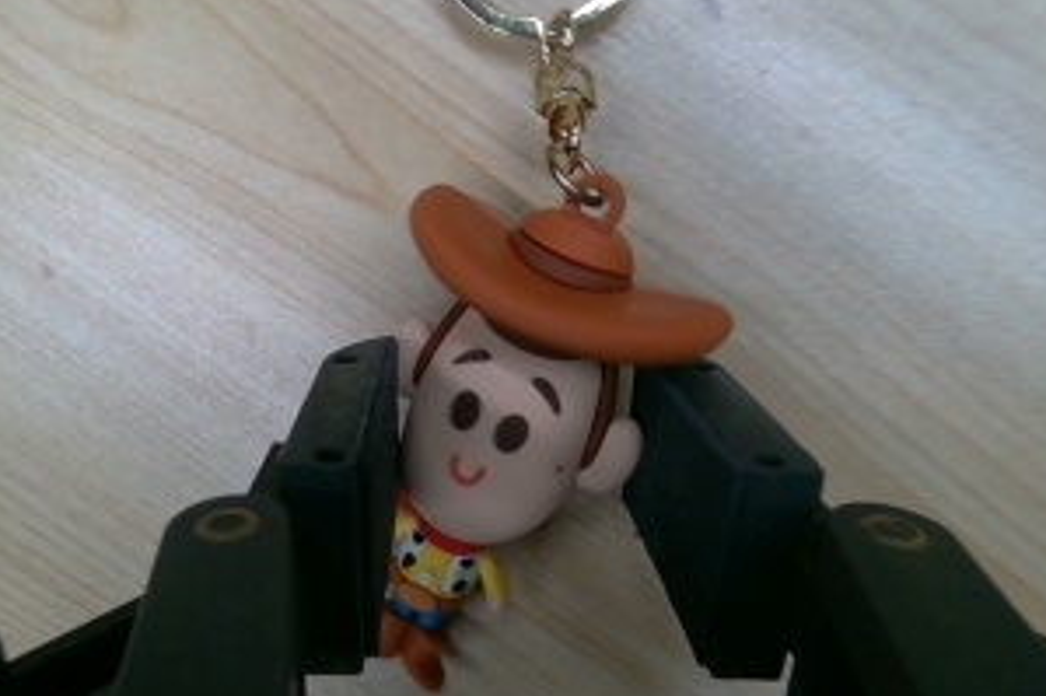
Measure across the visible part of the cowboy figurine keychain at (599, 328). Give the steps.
True span ≈ 3.3 cm
Edge pixels: (443, 319), (722, 336)
Apparent span = √((722 - 443)² + (336 - 319)²) = 280 px
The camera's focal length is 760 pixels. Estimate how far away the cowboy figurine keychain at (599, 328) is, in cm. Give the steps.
Depth = focal length · true span / apparent span = 760 · 3.3 / 280 = 9.0 cm
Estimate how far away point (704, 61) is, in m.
0.108
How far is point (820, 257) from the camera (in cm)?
10.9
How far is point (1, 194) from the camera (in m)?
0.120
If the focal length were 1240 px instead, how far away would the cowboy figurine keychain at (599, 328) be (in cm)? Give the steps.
Depth = focal length · true span / apparent span = 1240 · 3.3 / 280 = 14.6 cm
